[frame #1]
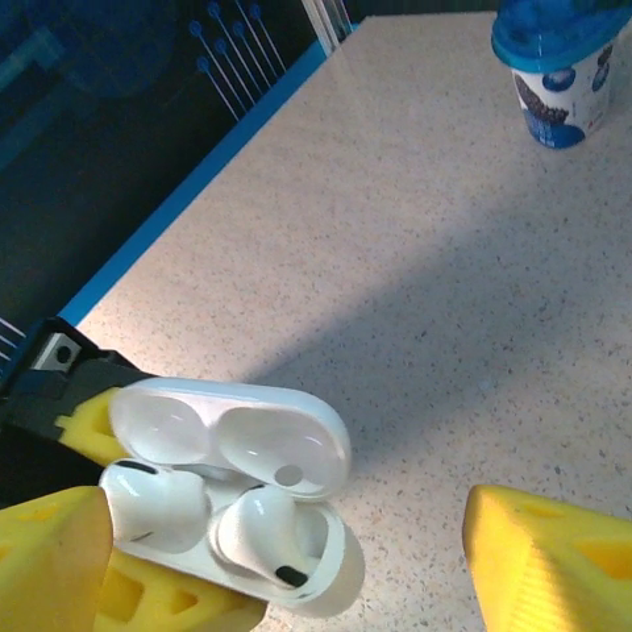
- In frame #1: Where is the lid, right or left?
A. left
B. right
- B
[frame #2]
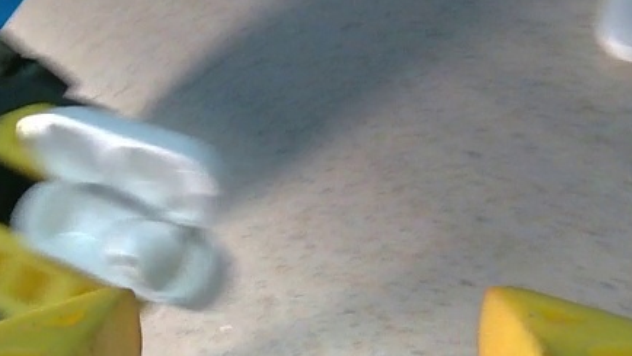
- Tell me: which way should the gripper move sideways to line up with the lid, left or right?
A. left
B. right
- A
